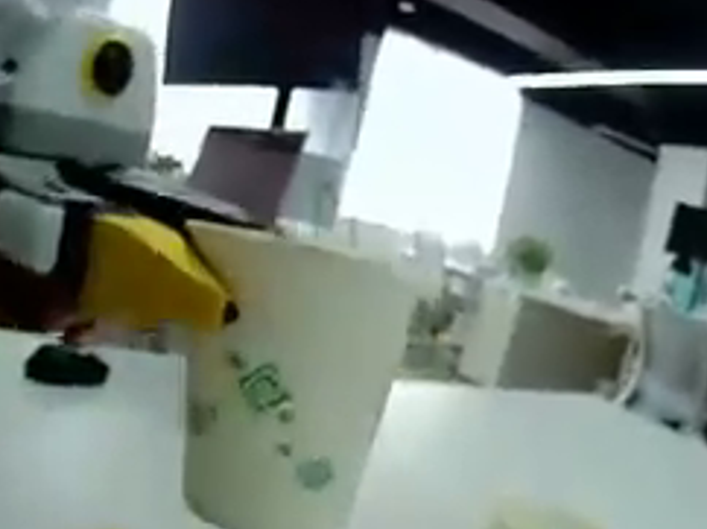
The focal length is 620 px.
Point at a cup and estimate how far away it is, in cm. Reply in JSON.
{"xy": [287, 390], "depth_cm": 16.0}
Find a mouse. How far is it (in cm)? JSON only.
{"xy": [54, 363], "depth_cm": 61.7}
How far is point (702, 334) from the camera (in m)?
2.075
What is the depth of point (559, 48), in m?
4.941
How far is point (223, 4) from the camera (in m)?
1.048
